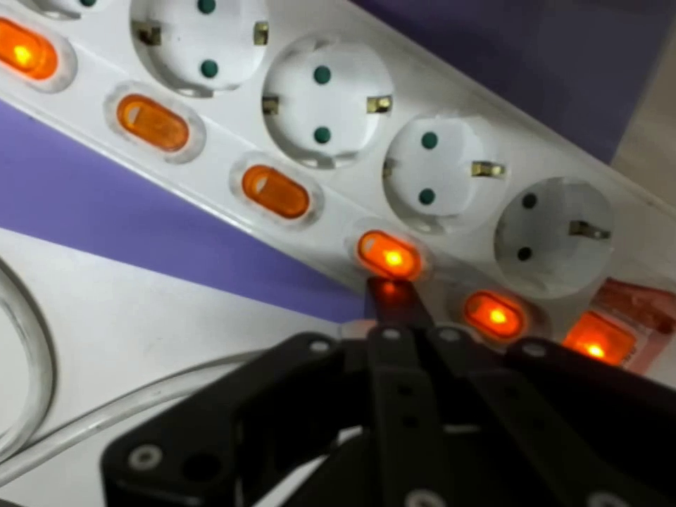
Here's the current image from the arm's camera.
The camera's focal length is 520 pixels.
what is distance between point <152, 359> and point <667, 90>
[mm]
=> 227
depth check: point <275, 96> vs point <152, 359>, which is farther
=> point <152, 359>
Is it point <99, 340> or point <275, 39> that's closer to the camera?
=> point <275, 39>
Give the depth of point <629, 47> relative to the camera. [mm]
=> 201
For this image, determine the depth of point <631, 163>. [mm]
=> 212
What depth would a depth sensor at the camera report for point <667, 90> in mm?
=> 207
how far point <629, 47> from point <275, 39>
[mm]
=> 137
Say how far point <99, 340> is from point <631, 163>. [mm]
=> 224
